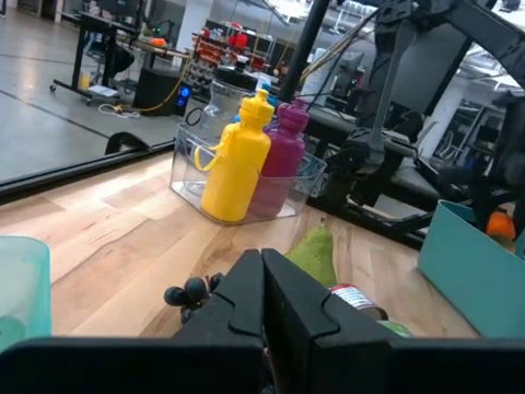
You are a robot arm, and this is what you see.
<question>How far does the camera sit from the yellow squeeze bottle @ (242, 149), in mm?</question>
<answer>Depth: 491 mm.</answer>
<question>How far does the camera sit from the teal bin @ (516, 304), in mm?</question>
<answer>Depth: 420 mm.</answer>
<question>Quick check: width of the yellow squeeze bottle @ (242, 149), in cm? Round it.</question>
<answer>The yellow squeeze bottle @ (242, 149): about 7 cm.</answer>
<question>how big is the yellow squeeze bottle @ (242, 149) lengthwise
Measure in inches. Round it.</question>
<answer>Roughly 8 in at its longest.</answer>
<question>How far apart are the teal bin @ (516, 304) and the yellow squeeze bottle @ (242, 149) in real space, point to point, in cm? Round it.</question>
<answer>~39 cm</answer>
